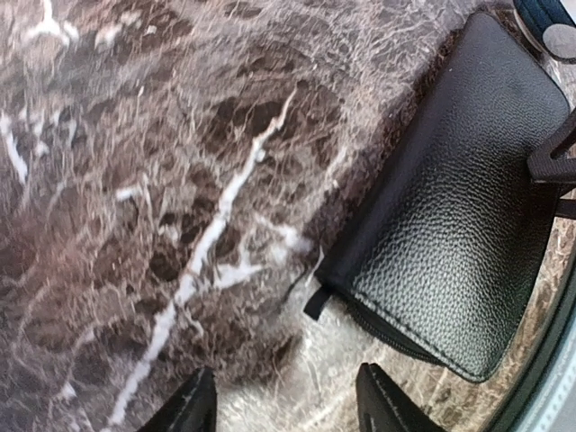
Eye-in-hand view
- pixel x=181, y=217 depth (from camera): 0.120 m
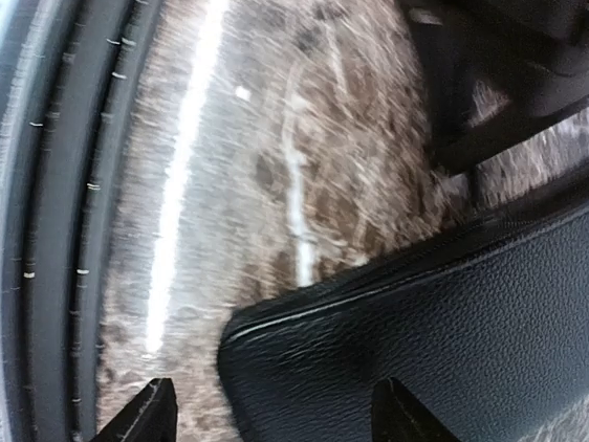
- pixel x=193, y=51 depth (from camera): 0.128 m
